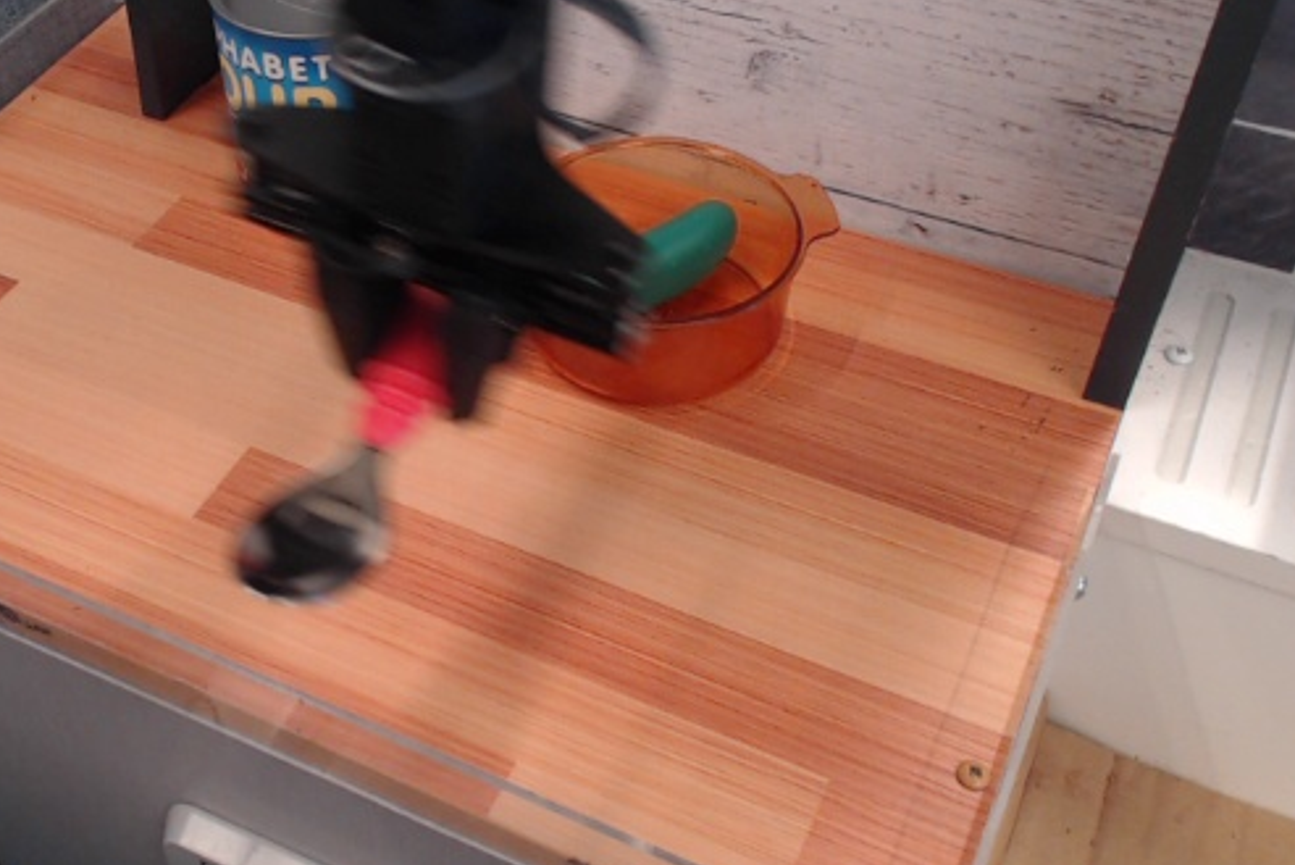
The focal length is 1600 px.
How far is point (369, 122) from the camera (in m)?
0.327
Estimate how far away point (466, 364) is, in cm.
36.8
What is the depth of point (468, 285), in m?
0.350
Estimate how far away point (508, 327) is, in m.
0.360
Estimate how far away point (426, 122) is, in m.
0.319
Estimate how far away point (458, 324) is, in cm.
35.8
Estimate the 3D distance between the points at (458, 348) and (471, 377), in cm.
1.0
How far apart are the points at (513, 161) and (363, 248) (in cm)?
3.9
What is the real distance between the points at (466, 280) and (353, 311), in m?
0.035
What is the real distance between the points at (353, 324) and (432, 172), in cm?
6.0
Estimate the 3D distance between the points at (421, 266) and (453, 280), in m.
0.013
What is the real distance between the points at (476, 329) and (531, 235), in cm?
2.8
